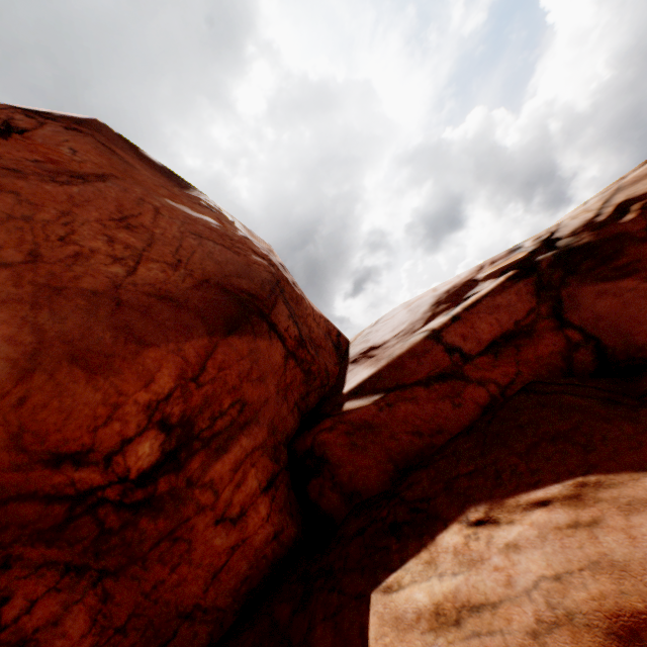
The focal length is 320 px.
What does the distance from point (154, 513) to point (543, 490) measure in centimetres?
568

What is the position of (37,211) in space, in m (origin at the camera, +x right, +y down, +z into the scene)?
(-4.83, -1.89, 5.47)

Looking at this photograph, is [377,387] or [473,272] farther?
[473,272]

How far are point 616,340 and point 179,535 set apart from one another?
8.87 m

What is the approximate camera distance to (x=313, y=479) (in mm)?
6613

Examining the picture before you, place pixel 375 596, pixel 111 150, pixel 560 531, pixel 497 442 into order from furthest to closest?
1. pixel 111 150
2. pixel 497 442
3. pixel 375 596
4. pixel 560 531

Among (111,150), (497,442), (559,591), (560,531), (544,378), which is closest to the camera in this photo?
(559,591)

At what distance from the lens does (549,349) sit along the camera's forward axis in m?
6.86

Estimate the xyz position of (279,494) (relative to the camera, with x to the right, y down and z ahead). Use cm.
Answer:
(-85, 332, 627)

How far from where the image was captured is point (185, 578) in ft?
17.0

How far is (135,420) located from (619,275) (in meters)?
9.56

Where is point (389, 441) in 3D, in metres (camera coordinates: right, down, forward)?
(1.32, 2.35, 6.45)

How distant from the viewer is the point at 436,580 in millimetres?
4020

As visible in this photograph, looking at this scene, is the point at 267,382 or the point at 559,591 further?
the point at 267,382

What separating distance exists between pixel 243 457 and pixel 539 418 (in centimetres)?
521

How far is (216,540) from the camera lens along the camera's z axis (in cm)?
536

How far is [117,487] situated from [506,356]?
7538 millimetres

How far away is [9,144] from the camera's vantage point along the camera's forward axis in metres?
6.11

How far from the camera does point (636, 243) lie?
6816 millimetres

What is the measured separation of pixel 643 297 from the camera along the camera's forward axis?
6523mm

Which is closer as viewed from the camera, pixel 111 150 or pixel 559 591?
pixel 559 591

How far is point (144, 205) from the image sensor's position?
7090 mm

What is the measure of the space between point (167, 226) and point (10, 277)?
304cm
